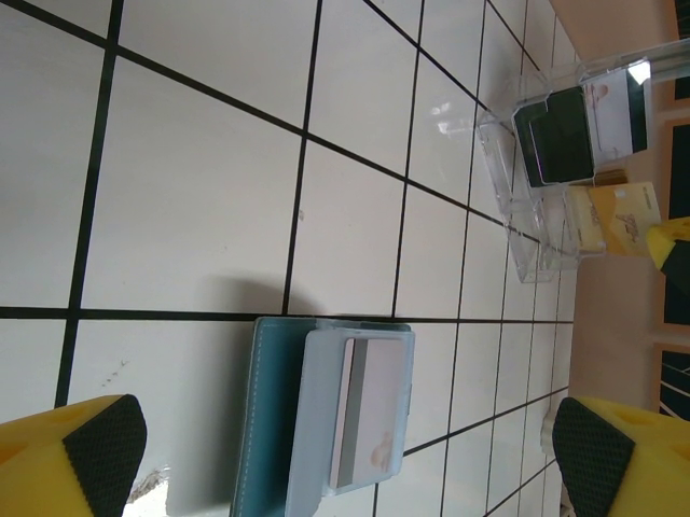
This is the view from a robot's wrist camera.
dist the spot at pixel (540, 493) to the teal cover at (275, 420)?
Somewhere around 537 millimeters.
Which lies at a shorter distance from the camera: the spot at pixel (540, 493) or the teal cover at (275, 420)?
The teal cover at (275, 420), it seems.
I'd like the distance from the camera to the spot at pixel (375, 343).
265 millimeters from the camera.
